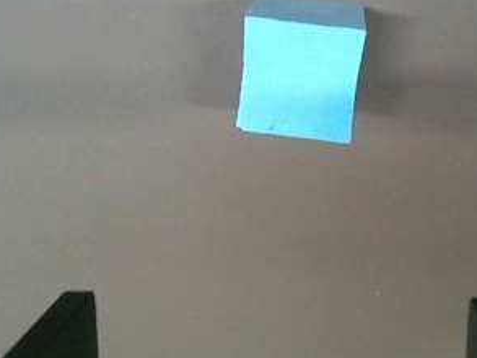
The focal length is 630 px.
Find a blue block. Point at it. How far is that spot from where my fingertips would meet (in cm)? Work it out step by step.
Where the fingertips would meet: pixel (282, 333), depth ≈ 16.4 cm
Blue block: pixel (305, 46), depth ≈ 30.1 cm
Forward = object depth - fingertip depth = 30.1 - 16.4 = 13.7 cm
Right of the fingertips ≈ 0.2 cm
Down from the fingertips ≈ -8.5 cm
Distance = √(forward² + right² + down²) = √(13.7² + 0.2² + (-8.5)²) = 16.1 cm
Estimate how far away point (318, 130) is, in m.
0.315
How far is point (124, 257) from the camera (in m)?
0.414
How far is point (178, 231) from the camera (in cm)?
40.6
